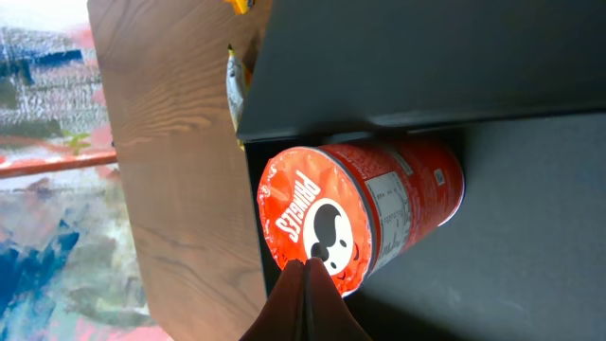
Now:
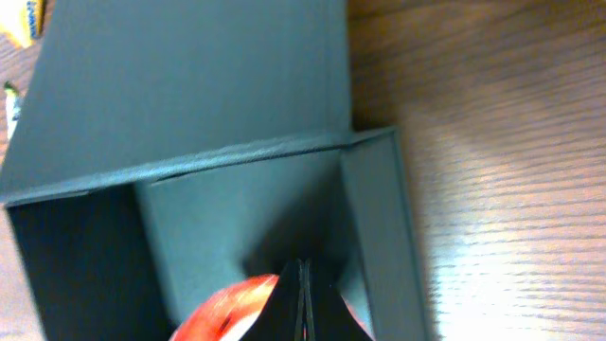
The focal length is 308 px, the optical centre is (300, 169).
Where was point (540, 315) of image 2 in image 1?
out of view
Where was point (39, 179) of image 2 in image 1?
[283, 121]
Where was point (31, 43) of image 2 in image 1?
[246, 9]
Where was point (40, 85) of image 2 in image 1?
[276, 42]
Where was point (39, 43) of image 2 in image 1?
[249, 9]
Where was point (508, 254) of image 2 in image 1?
out of view
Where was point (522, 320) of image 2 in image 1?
out of view
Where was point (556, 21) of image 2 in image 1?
out of view
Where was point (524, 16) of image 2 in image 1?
out of view
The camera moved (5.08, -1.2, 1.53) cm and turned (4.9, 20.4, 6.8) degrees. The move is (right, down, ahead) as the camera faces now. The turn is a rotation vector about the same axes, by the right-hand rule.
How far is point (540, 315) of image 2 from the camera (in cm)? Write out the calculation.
In image 1: out of view, so can't triangulate
Depth by eye ≈ 13.8 cm
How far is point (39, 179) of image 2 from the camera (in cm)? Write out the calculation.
In image 1: (283, 121)
Lens distortion: small
Corrected for the turn = (283, 121) rotated by (-4.9, -20.4, -6.8) degrees = (162, 154)
Parallax in x = 162 - 39 = 123 px
Pixels from centre = 162 - 300 = -138 px
Depth = (focal length · move right - pixels from centre · move ahead) / parallax = (308 · 5.08 - (-138) · 1.53) / 123 = (1564.64 - (-211.14)) / 123 = 1775.78 / 123 = 14.4 cm
